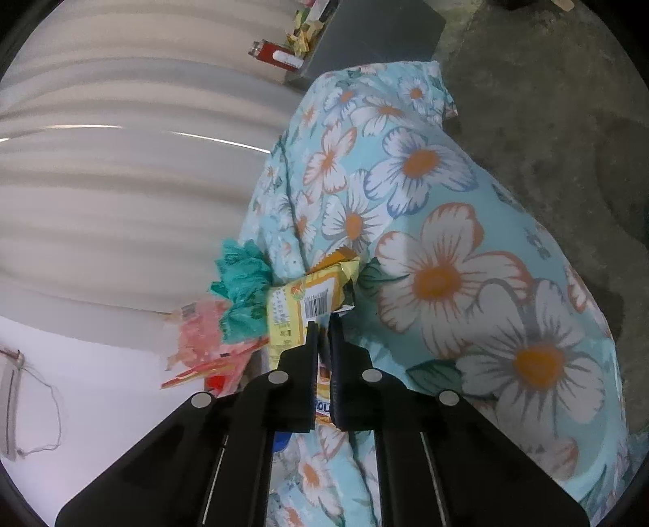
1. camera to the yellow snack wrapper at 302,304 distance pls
0.14 m
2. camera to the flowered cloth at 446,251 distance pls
0.09 m
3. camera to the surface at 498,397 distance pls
0.06 m
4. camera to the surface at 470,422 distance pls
0.05 m
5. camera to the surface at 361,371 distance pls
0.08 m
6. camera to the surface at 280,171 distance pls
0.29 m
